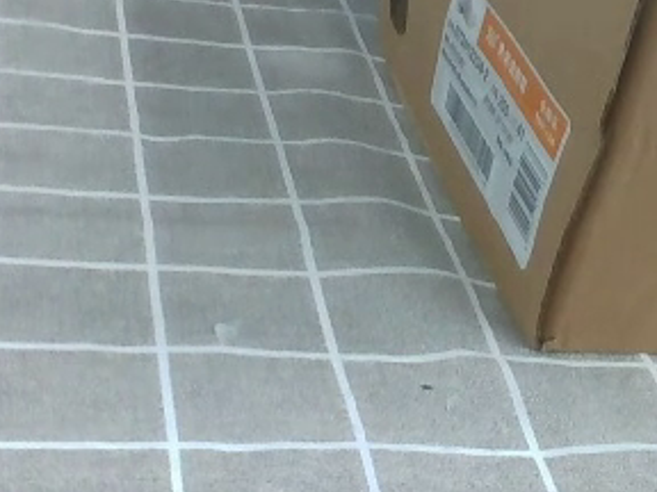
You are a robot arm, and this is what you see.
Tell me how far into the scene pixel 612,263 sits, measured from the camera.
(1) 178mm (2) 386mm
(2)

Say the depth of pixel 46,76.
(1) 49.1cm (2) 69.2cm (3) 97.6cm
(1)

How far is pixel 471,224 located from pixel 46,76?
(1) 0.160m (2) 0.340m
(1)

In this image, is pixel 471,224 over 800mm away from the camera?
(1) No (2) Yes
(1)

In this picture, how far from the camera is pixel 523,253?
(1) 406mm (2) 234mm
(1)

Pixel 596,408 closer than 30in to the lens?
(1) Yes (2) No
(1)

